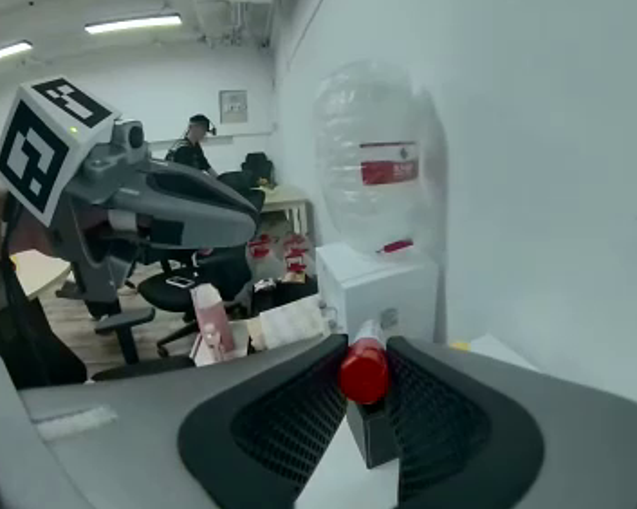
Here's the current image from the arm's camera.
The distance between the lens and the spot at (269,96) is 407.9 centimetres.
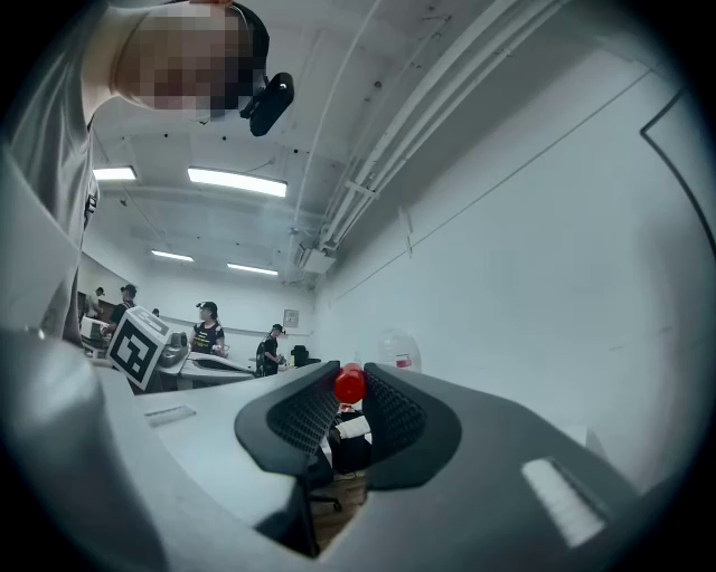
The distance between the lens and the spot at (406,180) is 174.9 centimetres.
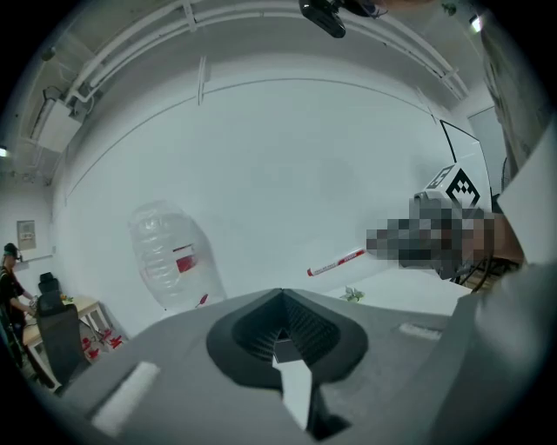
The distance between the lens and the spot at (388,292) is 45.1 centimetres.
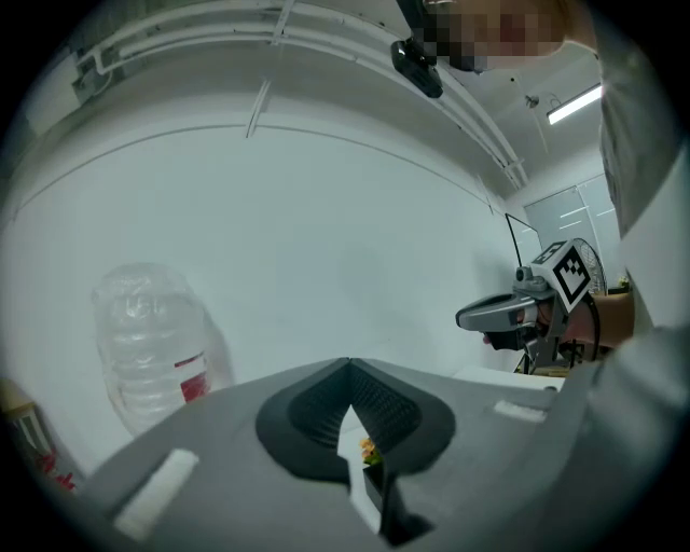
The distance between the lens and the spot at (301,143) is 64.7 centimetres.
